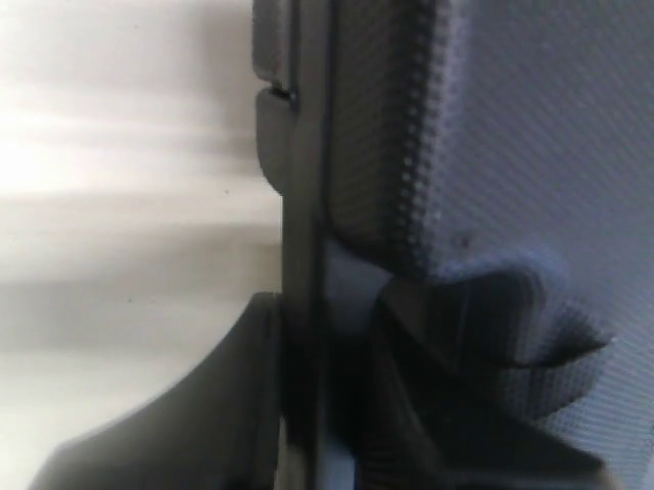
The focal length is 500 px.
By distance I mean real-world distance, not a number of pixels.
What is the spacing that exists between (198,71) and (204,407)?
107 millimetres

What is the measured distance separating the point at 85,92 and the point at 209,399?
0.104 m

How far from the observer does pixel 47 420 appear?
16.1 cm

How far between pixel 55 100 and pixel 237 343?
92 millimetres

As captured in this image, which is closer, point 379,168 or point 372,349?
point 379,168

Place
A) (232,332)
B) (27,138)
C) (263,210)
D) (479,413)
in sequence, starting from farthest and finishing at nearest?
(263,210) > (27,138) > (232,332) > (479,413)

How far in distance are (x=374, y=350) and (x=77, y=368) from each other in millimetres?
111

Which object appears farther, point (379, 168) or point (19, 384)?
point (19, 384)

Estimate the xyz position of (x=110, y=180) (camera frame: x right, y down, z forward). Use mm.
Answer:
(-63, -12, 148)

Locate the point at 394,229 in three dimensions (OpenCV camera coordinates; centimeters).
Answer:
(1.0, 0.1, 7.4)

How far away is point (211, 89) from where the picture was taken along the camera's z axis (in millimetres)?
151

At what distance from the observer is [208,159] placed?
0.156 meters

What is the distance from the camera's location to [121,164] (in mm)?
148

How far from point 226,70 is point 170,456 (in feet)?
0.393

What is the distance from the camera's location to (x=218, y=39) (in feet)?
0.485

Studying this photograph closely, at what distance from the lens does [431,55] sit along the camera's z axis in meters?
0.065

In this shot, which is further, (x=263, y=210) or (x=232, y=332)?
(x=263, y=210)

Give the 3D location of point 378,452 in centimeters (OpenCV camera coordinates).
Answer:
(1.0, 4.3, 9.5)

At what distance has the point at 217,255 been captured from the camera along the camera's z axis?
0.165 m

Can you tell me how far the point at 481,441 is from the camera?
61 millimetres

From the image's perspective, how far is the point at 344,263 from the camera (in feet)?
0.292

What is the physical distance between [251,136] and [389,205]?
0.095 meters

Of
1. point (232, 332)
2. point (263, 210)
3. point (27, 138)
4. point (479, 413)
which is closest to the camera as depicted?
point (479, 413)
